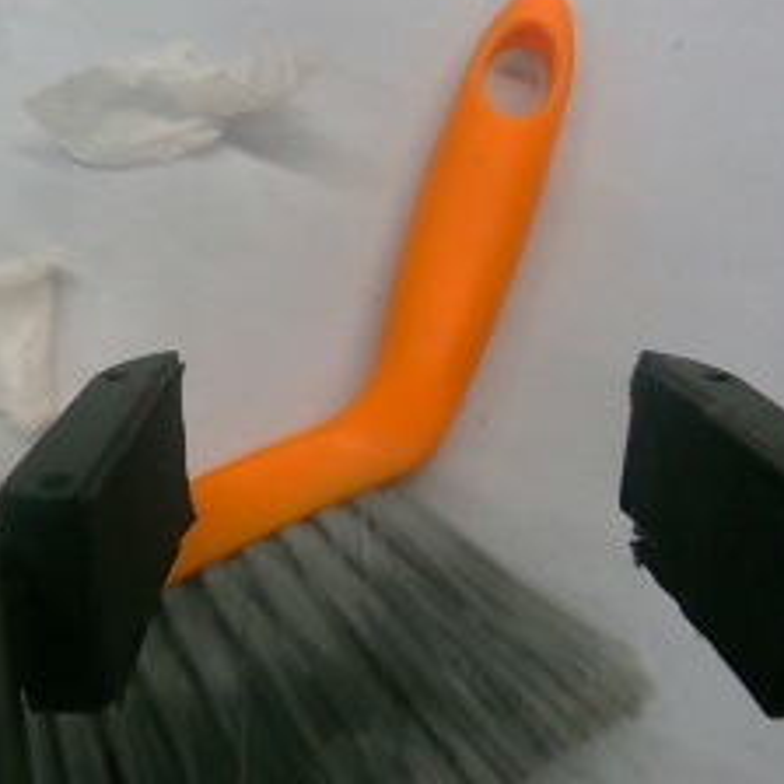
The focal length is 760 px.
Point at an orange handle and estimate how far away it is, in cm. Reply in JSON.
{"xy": [379, 442], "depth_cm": 14.2}
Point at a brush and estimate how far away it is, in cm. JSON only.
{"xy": [358, 656], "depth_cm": 13.6}
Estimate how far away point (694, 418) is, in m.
0.08
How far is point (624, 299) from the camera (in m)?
0.17
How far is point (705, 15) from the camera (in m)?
0.18
